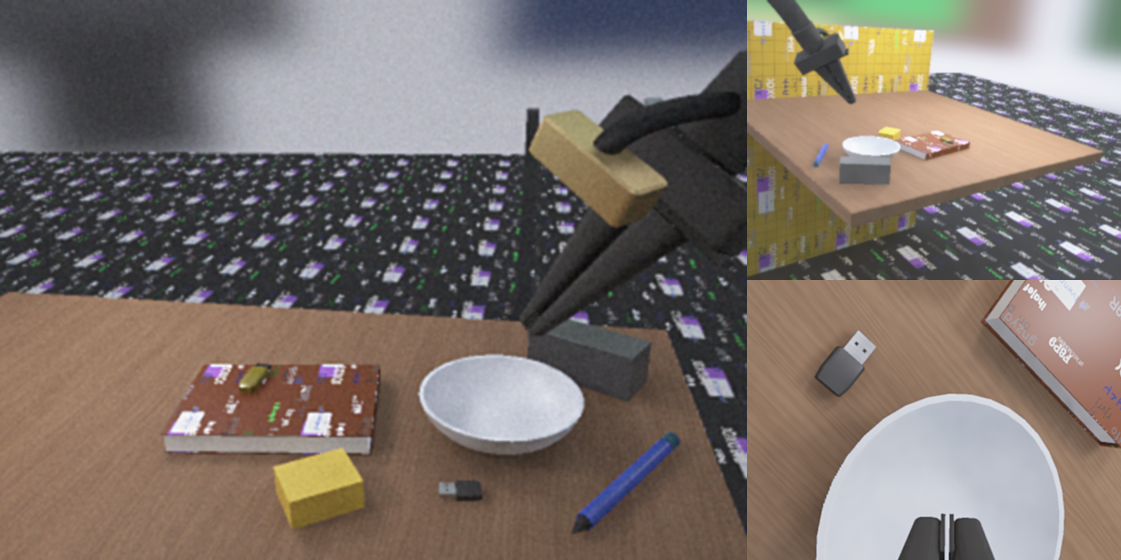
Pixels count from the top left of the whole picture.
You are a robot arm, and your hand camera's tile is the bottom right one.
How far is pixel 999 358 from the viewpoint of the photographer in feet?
0.962

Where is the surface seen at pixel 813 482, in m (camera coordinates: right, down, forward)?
(-0.058, 0.030, 0.247)

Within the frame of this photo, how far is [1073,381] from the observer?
0.296m

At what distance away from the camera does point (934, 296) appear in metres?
0.272

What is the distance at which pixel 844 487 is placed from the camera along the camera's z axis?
0.776ft

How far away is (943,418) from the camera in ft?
0.848

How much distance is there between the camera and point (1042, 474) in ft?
0.906

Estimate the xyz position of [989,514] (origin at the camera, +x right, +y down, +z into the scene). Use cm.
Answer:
(3.1, 5.3, 28.9)

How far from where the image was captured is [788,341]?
0.779 ft

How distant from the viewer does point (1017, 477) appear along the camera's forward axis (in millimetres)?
283

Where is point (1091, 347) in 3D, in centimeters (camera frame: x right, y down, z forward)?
(9.2, -4.2, 30.1)

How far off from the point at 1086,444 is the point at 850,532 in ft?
0.535

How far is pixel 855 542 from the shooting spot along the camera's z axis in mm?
252

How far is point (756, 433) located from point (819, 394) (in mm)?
34
